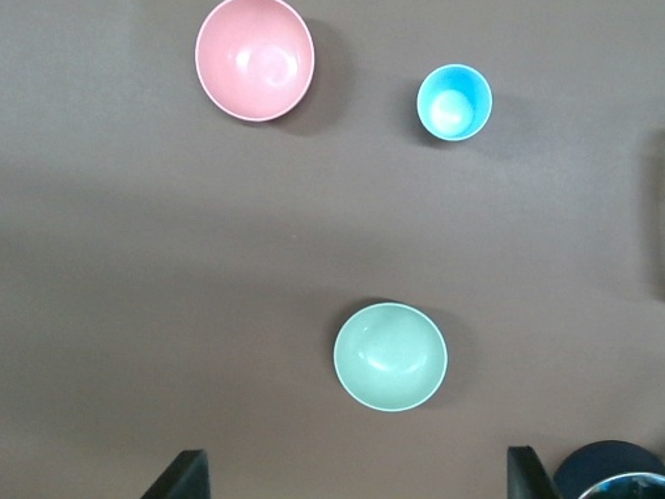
Question: How wide must the gripper open to fit around the blue bowl near [456, 96]?
Answer: Maybe 81 millimetres.

Question: Report the depth value at the blue bowl near [456, 96].
Answer: Looks like 592 millimetres.

